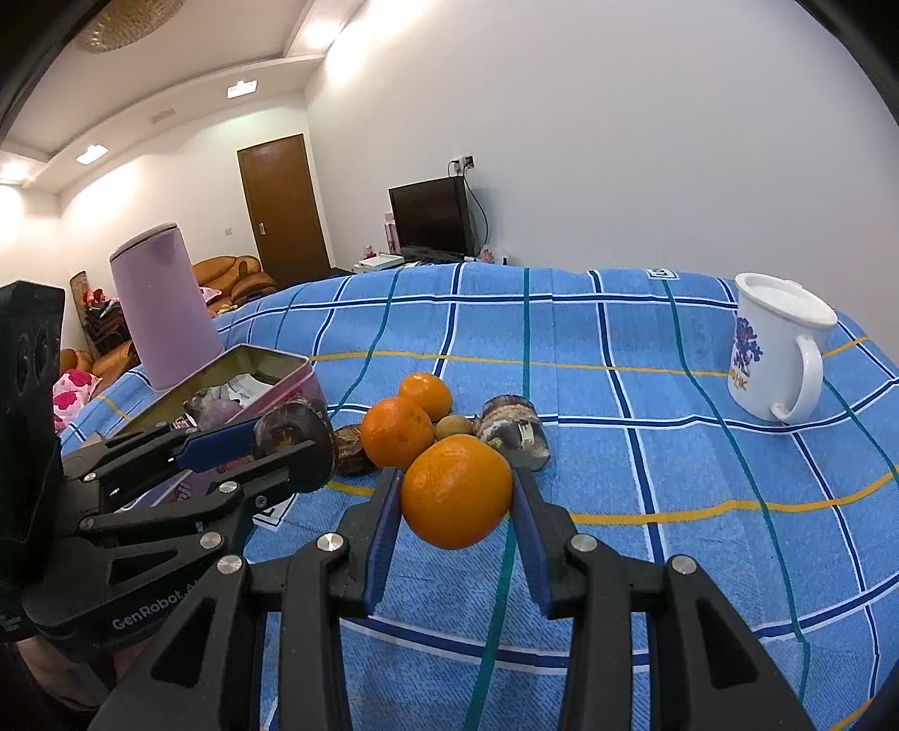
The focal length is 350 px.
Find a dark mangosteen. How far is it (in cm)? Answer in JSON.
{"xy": [352, 447], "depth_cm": 21.3}
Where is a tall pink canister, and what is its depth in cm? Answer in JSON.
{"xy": [163, 315], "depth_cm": 32.8}
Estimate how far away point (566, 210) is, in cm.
125.9
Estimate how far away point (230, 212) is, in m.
3.10
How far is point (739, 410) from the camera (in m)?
0.21
